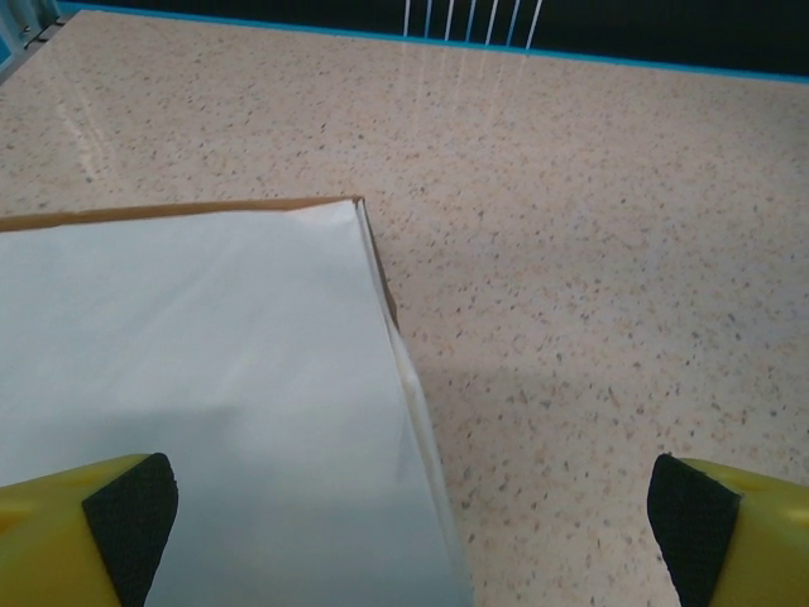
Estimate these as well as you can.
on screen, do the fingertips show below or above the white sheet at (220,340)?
below
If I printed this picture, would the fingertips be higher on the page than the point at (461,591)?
yes
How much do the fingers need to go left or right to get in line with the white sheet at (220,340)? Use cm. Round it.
6 to the left
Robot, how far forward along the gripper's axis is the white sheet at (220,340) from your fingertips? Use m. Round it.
0.05
